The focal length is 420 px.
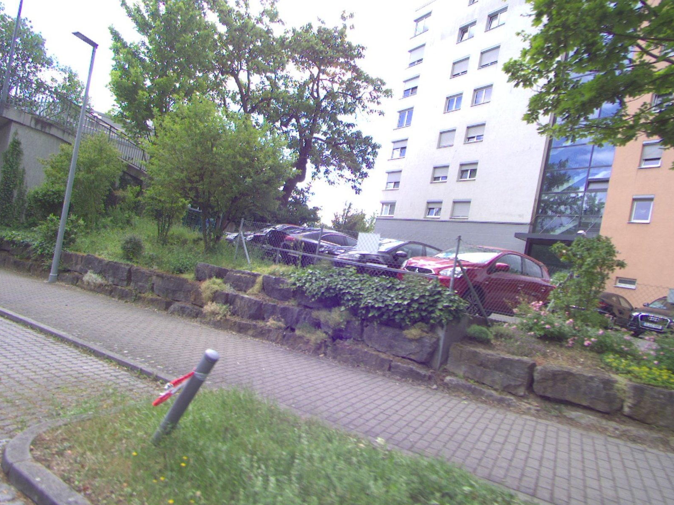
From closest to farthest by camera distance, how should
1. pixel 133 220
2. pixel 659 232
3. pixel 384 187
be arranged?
pixel 133 220, pixel 659 232, pixel 384 187

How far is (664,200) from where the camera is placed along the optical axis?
809 inches

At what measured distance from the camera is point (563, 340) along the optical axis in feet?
20.8

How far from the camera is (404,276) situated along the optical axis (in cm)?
767

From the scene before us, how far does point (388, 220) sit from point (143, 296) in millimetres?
29424

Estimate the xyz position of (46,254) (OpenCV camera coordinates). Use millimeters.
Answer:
(-8166, 58, 11485)

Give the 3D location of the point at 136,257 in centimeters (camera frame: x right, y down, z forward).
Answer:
(-510, 13, 1043)

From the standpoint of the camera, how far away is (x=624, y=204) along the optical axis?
864 inches

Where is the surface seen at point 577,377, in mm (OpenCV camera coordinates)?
(2797, 1399, 4874)

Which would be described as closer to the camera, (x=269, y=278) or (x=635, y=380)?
(x=635, y=380)

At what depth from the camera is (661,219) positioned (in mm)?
20491

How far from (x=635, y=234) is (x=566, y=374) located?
20557 mm

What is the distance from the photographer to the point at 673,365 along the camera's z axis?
16.7 feet

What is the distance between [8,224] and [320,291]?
50.2ft

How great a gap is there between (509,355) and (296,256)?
5233 mm

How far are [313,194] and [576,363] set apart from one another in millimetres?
23540

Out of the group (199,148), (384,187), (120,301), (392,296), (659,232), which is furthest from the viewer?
(384,187)

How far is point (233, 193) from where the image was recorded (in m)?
10.6

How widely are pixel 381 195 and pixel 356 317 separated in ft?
106

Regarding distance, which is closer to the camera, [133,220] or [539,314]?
[539,314]

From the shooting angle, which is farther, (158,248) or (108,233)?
(108,233)

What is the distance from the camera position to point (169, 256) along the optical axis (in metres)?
9.86

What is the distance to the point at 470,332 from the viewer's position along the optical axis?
592 centimetres
